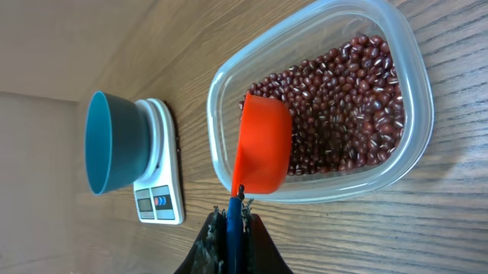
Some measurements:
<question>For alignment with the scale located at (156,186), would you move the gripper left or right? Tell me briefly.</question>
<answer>It's left for the scale.</answer>
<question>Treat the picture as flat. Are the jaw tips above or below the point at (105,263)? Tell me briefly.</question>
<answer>The jaw tips appear above the point at (105,263) in the picture.</answer>
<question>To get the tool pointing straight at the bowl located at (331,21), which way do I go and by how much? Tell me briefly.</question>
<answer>5.5cm right and 7.2cm up, roughly.</answer>
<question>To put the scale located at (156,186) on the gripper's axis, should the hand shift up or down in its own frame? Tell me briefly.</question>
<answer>The gripper should go down.</answer>
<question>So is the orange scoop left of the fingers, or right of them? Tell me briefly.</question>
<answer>Right for the orange scoop.</answer>
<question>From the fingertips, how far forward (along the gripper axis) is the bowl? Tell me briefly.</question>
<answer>9.8cm from the fingertips.</answer>
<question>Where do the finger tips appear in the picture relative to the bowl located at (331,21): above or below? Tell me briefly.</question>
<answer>In the picture, the finger tips are below the bowl located at (331,21).</answer>
